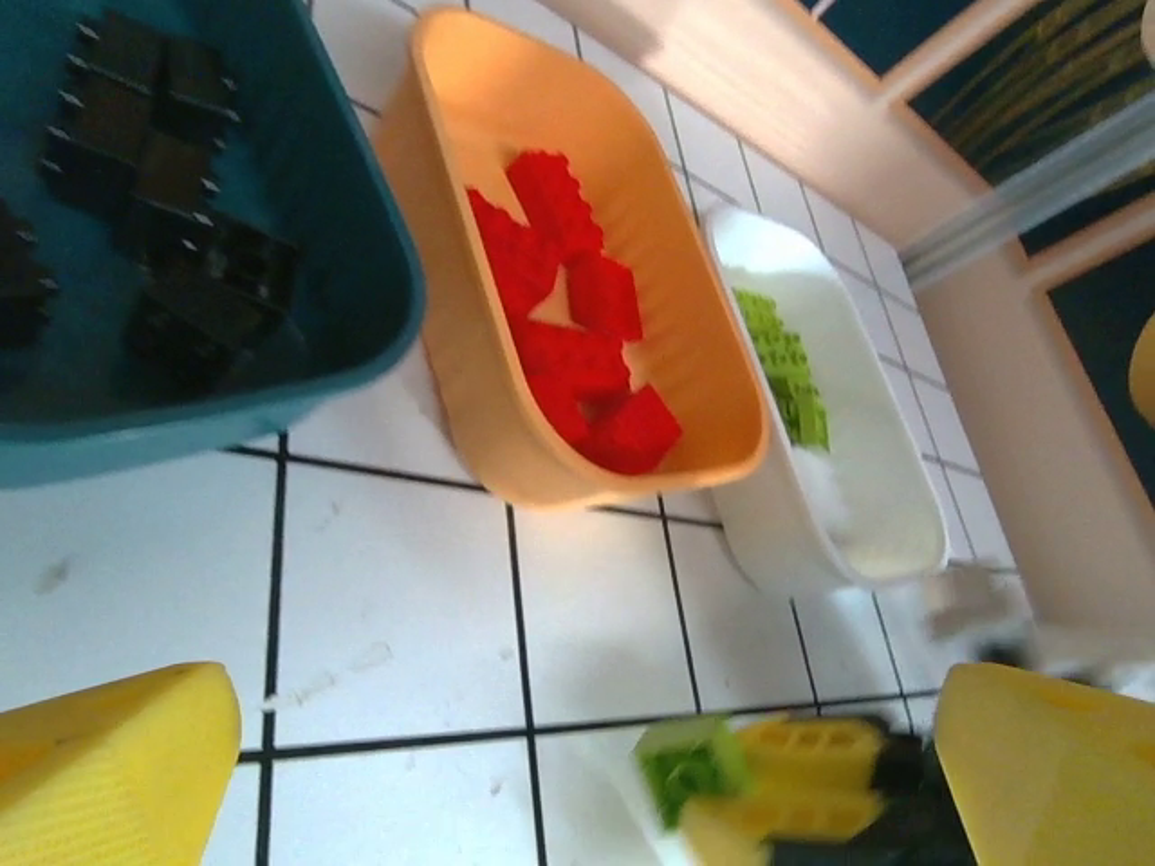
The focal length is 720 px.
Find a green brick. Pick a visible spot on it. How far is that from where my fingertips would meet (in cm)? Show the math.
Where the fingertips would meet: pixel (584, 697), depth ~ 9.4 cm
Green brick: pixel (688, 756), depth ~ 24.2 cm
Forward = object depth - fingertip depth = 24.2 - 9.4 = 14.8 cm
Right of the fingertips ~ 3.7 cm
Down from the fingertips ~ 7.5 cm
Total distance = sqrt(forward**2 + right**2 + down**2) = sqrt(14.8**2 + 3.7**2 + 7.5**2) = 17.0 cm
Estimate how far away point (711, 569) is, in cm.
38.7
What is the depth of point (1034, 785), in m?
0.076
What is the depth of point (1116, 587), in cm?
67.7
